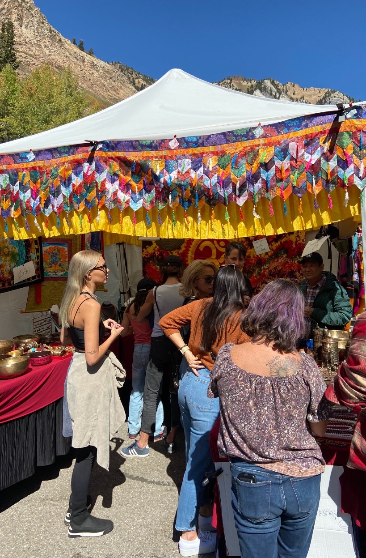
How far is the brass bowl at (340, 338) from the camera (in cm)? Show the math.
Edges: (329, 334), (349, 334)
Real size ≈ 15.0 cm
Size in pixels = 349 - 329 = 20 px
Focal length ≈ 350 px
Depth = focal length × real size / size in pixels = 350 × 15.0 / 20 = 262.5 cm
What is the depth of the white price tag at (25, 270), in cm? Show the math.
Edges: (13, 276), (34, 267)
Real size ≈ 30.3 cm
Size in pixels = √((34 - 13)² + (276 - 267)²) = 23 px
Depth = focal length × real size / size in pixels = 350 × 30.3 / 23 = 461.1 cm
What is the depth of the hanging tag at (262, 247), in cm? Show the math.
Edges: (258, 239), (263, 253)
Real size ≈ 21.8 cm
Size in pixels = √((263 - 258)² + (253 - 239)²) = 15 px
Depth = focal length × real size / size in pixels = 350 × 21.8 / 15 = 508.7 cm
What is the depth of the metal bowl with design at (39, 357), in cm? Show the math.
Edges: (29, 360), (51, 356)
Real size ≈ 18.1 cm
Size in pixels = √((51 - 29)² + (360 - 356)²) = 22 px
Depth = focal length × real size / size in pixels = 350 × 18.1 / 22 = 288.0 cm
